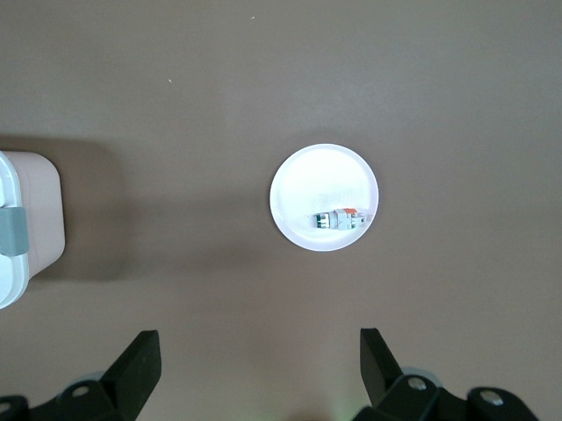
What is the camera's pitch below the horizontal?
~79°
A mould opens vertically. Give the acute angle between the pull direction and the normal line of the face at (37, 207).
~78°
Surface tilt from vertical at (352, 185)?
~89°
